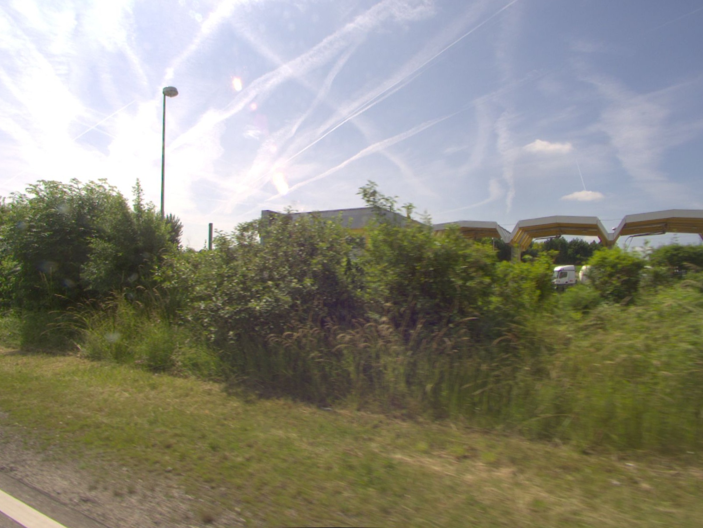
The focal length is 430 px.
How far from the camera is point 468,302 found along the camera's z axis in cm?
590

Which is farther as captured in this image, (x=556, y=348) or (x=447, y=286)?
(x=447, y=286)

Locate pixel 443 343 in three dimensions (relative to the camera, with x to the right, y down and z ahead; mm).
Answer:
(1210, 1011, 5715)

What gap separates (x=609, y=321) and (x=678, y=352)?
865 mm

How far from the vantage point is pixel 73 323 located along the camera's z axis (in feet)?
30.4

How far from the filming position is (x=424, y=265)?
19.2ft

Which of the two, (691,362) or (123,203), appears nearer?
(691,362)

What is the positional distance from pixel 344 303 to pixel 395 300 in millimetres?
942

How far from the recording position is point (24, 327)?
958 centimetres

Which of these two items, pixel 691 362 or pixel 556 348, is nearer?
pixel 691 362

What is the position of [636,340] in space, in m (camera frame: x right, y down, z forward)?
(3.10, 0.81, 4.85)

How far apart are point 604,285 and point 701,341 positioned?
2.58 meters

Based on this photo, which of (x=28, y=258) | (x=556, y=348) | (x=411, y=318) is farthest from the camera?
(x=28, y=258)

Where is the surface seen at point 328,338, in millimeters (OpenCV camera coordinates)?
(-367, 1124, 6770)

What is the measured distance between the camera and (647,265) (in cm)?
665

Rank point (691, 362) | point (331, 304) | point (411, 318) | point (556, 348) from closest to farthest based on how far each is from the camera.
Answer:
point (691, 362)
point (556, 348)
point (411, 318)
point (331, 304)

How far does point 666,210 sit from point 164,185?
74.4 feet

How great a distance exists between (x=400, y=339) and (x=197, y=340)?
3226 millimetres

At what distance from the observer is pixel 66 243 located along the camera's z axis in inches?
395

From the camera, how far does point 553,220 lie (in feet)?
76.0

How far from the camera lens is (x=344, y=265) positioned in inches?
262

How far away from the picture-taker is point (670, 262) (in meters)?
7.63

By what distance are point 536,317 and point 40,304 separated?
11.2 m
